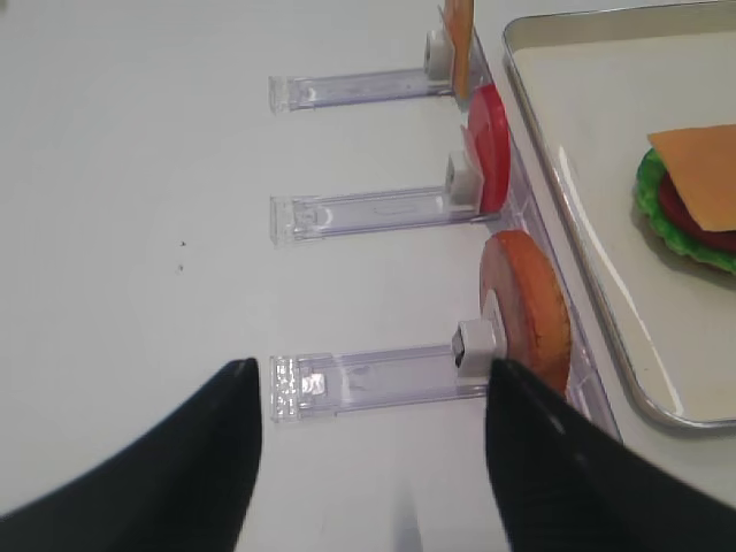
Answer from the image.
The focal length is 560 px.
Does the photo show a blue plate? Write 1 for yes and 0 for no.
0
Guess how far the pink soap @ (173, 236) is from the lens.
not visible
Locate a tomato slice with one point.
(489, 151)
